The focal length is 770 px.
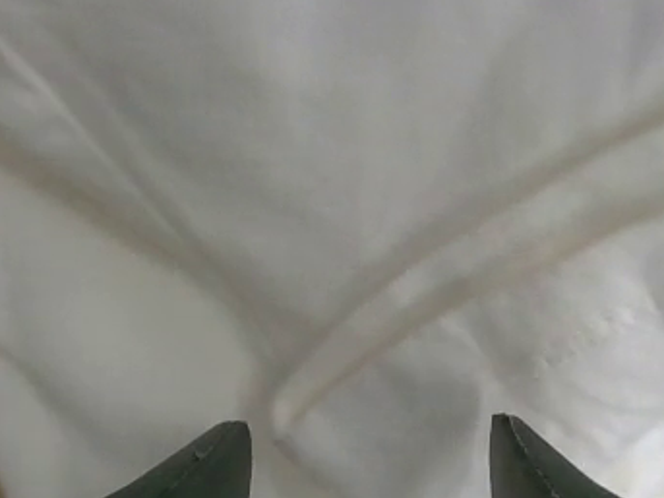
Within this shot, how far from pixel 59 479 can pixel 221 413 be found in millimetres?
41

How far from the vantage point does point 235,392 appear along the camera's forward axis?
0.650 ft

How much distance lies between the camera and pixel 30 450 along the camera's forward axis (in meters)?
0.18

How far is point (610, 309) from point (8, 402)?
13.6 centimetres

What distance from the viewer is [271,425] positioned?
19.8cm

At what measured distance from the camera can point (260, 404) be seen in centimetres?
20.0

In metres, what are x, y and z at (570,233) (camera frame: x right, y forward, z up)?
(0.047, 0.148, 0.003)

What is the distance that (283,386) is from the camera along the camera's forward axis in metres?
0.20

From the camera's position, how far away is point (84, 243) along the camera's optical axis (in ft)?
0.62

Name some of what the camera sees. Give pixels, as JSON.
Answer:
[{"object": "cream t-shirt", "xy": [353, 99]}]

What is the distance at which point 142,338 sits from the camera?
191mm

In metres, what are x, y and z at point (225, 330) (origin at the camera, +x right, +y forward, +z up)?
(-0.027, 0.198, -0.021)

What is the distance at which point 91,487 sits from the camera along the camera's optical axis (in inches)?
7.25
